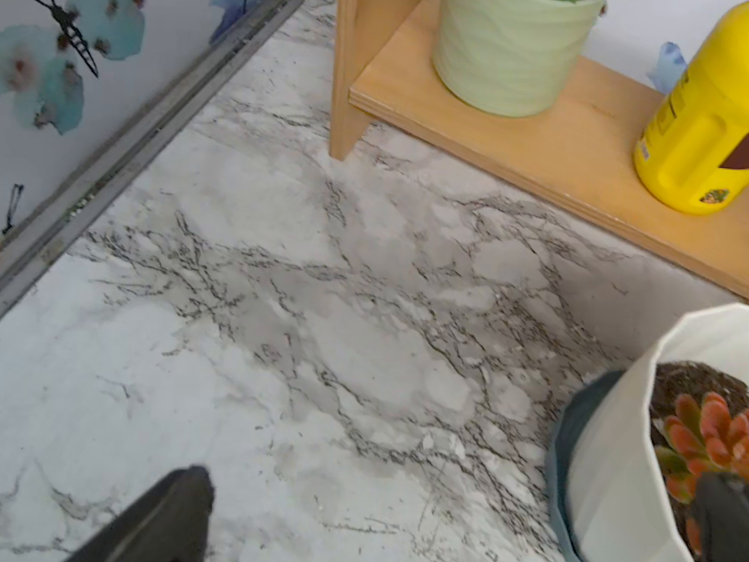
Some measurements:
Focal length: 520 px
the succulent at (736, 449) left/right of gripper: right
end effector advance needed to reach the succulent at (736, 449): 9.4 cm
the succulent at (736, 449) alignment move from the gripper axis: 12.5 cm right and 10.3 cm down
